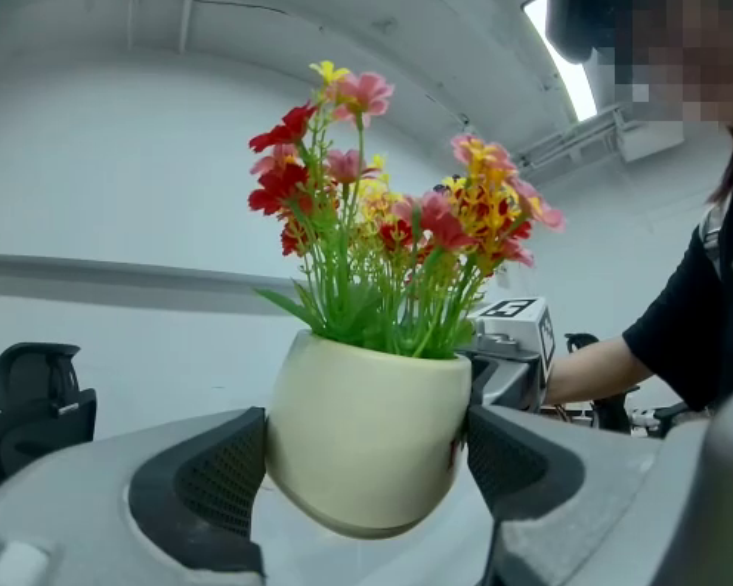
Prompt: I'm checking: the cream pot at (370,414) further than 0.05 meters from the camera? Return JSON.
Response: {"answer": true}

